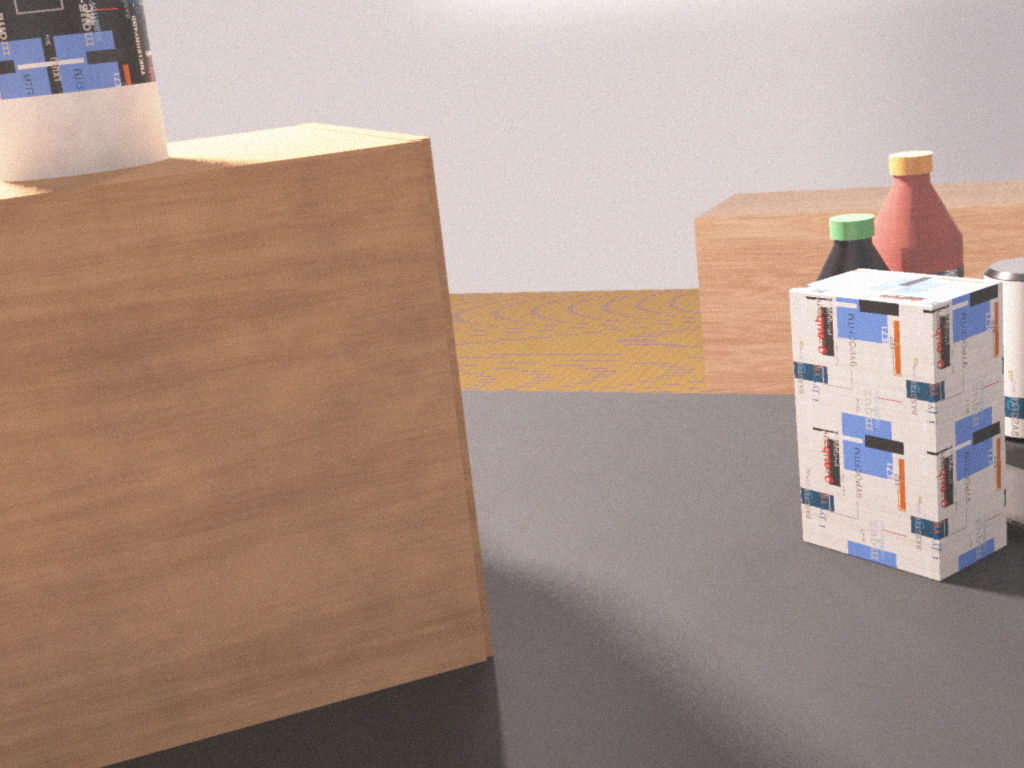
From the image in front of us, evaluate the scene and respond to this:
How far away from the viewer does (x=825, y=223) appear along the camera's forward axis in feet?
10.64

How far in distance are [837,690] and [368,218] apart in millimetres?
319

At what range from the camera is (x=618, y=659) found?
0.70 meters

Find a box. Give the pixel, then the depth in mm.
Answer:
(901, 418), 745 mm

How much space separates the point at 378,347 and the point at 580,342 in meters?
4.37

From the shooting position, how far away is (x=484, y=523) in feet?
3.01

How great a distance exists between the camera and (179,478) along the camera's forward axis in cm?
64.0

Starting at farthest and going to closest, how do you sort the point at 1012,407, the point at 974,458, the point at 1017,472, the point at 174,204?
the point at 1012,407 → the point at 1017,472 → the point at 974,458 → the point at 174,204

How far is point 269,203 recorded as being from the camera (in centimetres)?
62.9

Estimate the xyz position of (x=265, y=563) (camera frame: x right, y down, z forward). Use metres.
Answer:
(-0.121, 0.088, 0.664)

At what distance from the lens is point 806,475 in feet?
2.67

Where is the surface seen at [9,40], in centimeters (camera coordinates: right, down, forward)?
(-24.3, -16.6, 65.4)

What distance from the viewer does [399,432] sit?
0.68 meters

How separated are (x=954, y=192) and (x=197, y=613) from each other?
117.66 inches

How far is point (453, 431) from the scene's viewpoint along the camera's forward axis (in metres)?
0.69

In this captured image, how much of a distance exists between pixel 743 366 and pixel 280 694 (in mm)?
2843

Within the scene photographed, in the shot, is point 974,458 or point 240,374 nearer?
point 240,374

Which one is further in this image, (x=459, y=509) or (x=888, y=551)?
(x=888, y=551)
